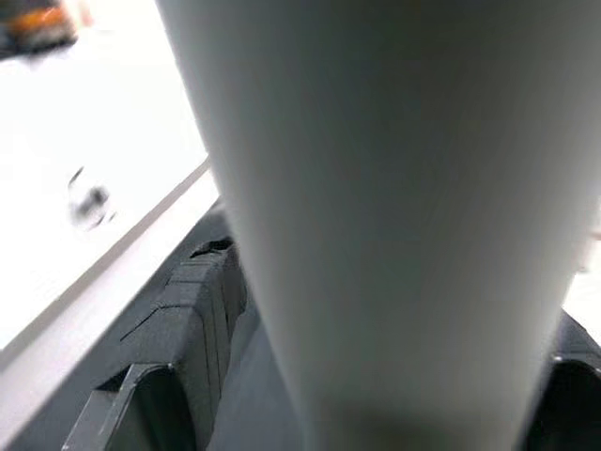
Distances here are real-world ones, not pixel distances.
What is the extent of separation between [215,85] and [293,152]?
0.051 ft

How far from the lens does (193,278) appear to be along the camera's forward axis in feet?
0.25

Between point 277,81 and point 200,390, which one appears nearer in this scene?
point 277,81

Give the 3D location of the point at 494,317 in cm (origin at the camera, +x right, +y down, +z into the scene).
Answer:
(2.8, 1.4, 5.4)

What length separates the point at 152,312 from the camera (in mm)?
68

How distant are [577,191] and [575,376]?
3.1 centimetres

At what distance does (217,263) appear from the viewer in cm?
8.1

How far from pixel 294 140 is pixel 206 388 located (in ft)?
0.16

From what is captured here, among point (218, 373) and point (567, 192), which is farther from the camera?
point (218, 373)

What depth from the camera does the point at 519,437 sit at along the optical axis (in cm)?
6.5

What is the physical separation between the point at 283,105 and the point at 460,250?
0.095 feet

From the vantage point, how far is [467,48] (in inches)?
1.51

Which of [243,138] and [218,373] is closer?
[243,138]

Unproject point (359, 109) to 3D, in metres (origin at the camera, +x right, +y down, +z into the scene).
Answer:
(0.007, -0.012, 0.043)

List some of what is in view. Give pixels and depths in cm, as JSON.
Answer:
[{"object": "leg", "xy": [394, 187], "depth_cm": 4.5}]

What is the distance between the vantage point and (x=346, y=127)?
0.145 feet

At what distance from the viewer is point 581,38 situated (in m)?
0.04

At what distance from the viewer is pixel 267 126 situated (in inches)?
1.94
